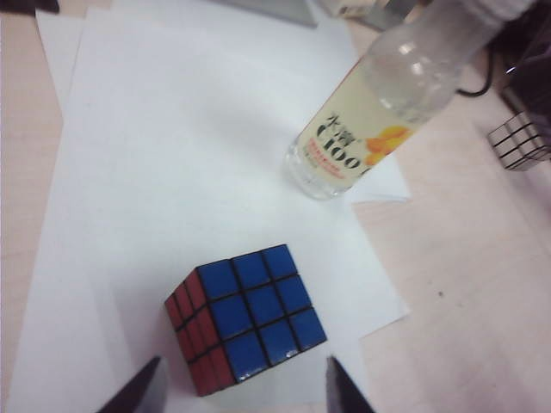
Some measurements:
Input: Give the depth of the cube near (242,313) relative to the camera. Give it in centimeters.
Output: 19.0 cm
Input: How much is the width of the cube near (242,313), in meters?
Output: 0.078 m
